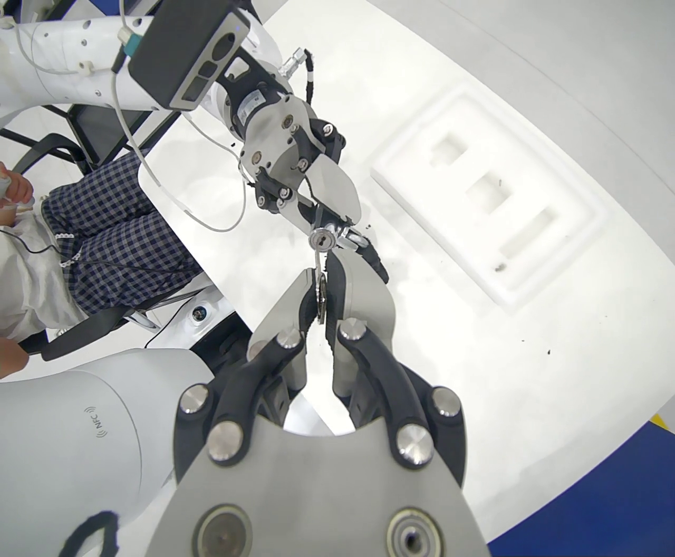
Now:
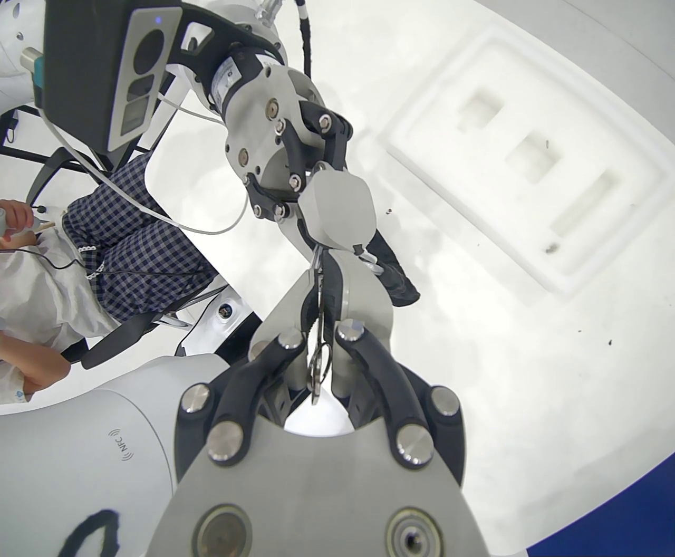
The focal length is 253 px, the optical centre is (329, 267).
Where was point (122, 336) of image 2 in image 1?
[91, 328]
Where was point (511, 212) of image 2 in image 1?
[469, 235]
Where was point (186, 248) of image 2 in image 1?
[170, 245]
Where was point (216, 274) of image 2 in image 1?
[196, 275]
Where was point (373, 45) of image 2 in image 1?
[366, 85]
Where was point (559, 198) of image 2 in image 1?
[507, 227]
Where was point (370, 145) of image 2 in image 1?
[355, 170]
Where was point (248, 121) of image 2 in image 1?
[266, 130]
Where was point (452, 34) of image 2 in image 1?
[431, 86]
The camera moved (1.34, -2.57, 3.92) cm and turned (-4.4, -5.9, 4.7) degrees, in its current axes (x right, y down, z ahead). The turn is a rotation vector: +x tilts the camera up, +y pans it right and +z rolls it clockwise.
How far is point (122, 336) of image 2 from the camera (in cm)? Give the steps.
Same point in image 1: (91, 328)
Lens distortion: too large to triangulate
Depth ≈ 56.3 cm
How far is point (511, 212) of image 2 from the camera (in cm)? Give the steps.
Same point in image 1: (469, 235)
Lens distortion: too large to triangulate
Depth ≈ 30.7 cm
